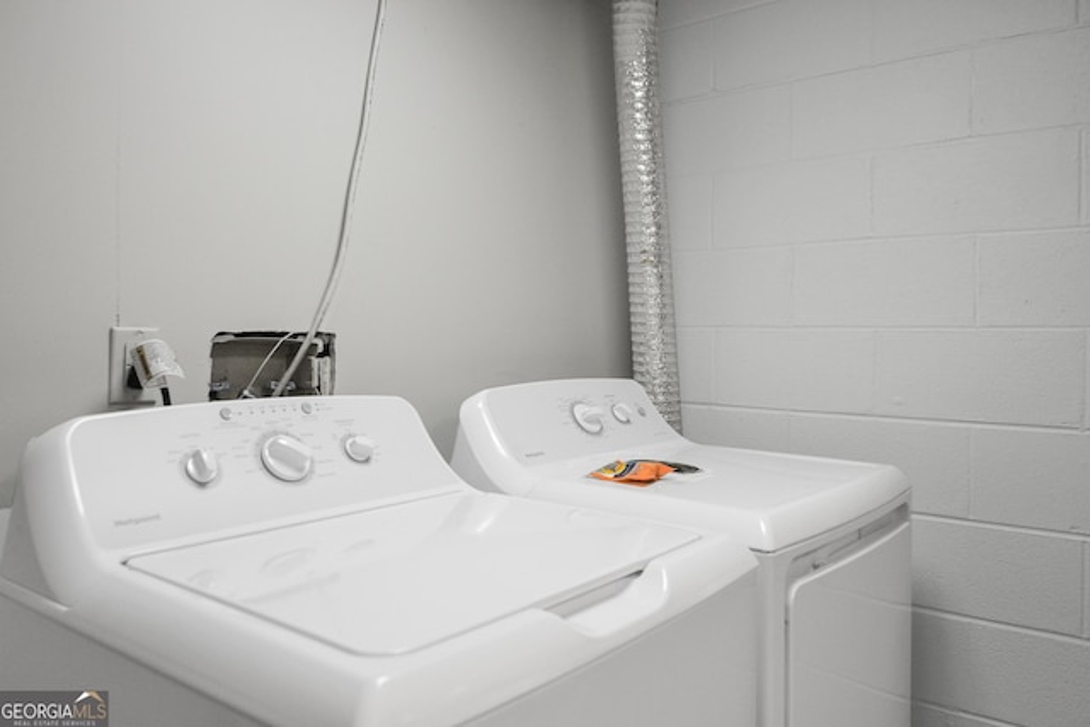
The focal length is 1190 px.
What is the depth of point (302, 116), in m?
1.983
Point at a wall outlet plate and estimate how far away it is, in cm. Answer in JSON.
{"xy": [125, 368], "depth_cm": 173.5}
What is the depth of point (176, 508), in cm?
148.5
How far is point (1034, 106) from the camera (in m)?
2.146
